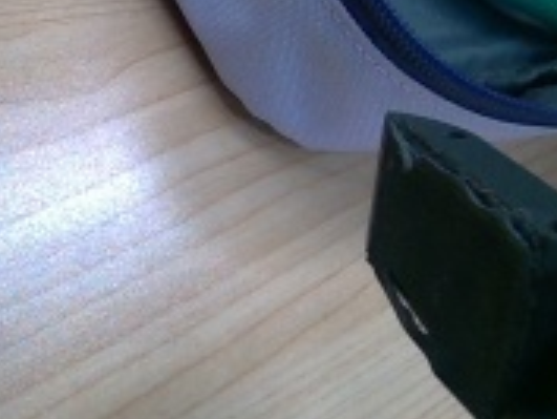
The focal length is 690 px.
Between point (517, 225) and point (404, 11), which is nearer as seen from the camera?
point (517, 225)

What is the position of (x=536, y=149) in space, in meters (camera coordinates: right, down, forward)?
(0.077, -0.019, 0.231)

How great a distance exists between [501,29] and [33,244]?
0.172m

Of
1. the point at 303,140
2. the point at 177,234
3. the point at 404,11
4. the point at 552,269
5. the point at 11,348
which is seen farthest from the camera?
the point at 404,11

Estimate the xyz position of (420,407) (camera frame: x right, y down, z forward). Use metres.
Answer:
(0.029, 0.043, 0.159)

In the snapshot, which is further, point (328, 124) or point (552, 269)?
point (328, 124)

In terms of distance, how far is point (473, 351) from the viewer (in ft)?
0.285

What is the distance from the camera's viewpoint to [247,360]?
138 millimetres

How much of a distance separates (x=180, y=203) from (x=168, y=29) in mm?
46

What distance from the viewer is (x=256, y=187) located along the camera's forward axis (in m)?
0.158

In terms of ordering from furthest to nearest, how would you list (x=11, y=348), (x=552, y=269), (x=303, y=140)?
(x=303, y=140), (x=11, y=348), (x=552, y=269)

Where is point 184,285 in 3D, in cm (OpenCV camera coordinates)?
(-1.9, 1.5, 13.6)

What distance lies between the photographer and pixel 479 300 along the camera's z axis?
0.085 meters

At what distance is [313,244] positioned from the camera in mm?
161

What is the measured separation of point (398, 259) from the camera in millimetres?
101

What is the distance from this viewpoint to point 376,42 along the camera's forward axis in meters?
0.136

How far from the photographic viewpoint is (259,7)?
0.144m

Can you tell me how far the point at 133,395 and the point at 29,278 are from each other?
28 millimetres

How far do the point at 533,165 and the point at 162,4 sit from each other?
0.127 metres

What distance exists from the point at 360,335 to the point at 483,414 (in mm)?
72

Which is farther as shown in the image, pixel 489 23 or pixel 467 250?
pixel 489 23

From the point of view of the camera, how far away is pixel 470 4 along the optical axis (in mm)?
230
